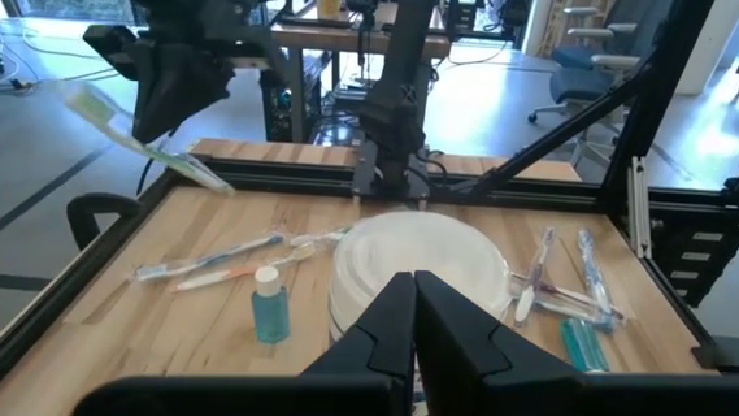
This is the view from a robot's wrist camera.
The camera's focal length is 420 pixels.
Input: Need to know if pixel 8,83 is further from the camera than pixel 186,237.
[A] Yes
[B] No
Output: [A]
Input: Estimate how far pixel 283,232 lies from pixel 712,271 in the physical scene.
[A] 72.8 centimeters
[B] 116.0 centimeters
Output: [A]
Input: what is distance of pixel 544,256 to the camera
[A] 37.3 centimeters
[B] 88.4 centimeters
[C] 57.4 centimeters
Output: [C]
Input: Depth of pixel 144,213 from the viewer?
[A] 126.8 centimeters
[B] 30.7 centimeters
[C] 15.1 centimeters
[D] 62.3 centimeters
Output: [D]
